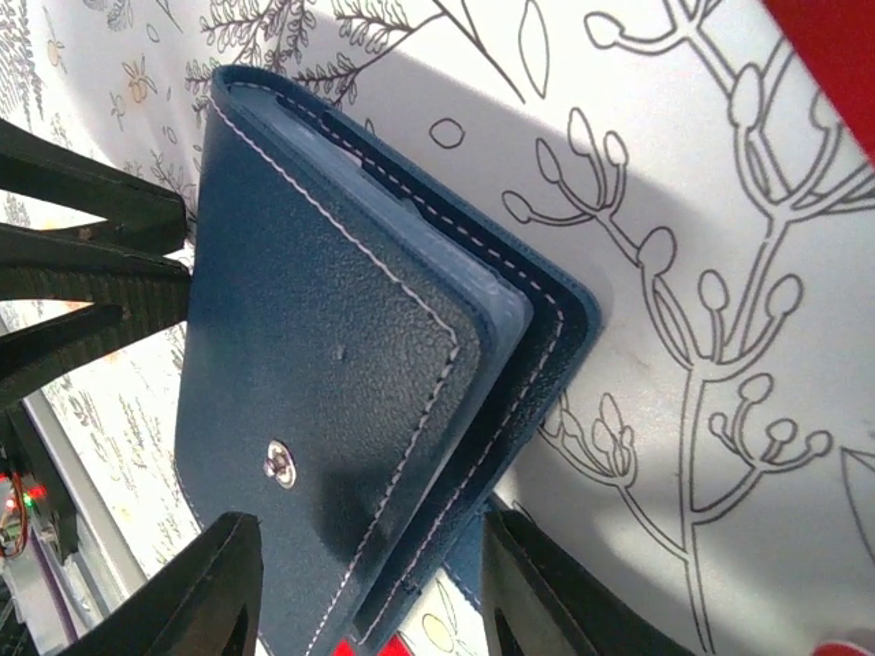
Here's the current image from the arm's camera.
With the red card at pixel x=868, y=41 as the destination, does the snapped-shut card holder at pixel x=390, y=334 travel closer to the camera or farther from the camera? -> closer
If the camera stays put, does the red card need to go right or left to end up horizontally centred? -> left
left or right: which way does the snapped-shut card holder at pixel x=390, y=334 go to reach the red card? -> right
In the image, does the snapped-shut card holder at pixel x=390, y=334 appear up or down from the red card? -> down
